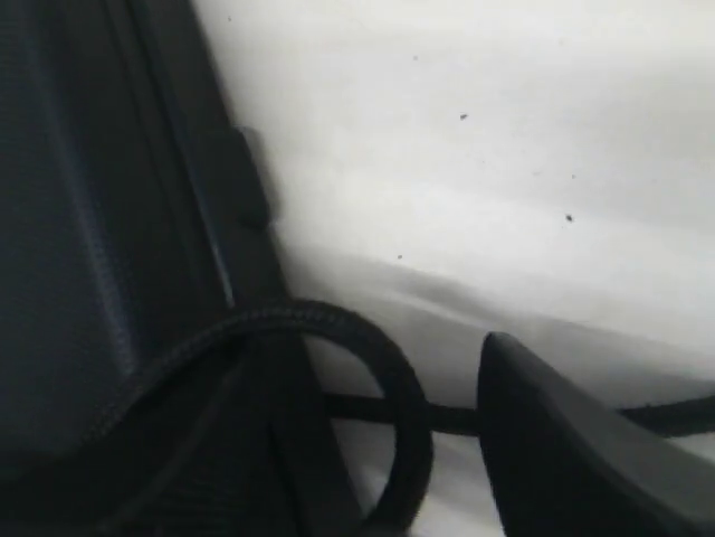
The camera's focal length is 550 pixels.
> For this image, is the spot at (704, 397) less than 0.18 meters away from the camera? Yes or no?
Yes.
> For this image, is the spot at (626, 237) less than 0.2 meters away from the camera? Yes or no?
Yes.
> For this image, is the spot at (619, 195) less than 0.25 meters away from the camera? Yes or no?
Yes.
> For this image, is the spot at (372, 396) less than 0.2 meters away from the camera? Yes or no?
Yes.
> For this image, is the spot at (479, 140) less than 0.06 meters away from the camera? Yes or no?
No.
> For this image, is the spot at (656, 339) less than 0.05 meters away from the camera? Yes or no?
No.
